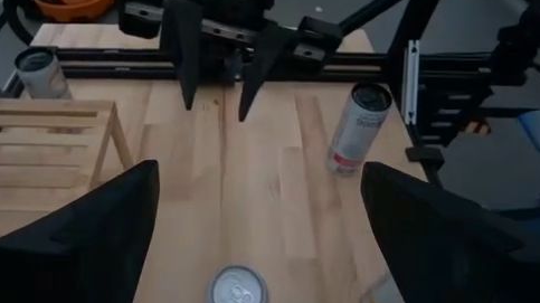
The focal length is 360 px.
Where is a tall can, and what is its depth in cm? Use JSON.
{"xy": [369, 102], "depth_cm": 48.3}
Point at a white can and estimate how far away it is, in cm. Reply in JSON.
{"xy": [38, 69], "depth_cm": 51.7}
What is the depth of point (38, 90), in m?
0.531
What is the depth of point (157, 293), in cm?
46.2
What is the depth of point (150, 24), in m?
0.306
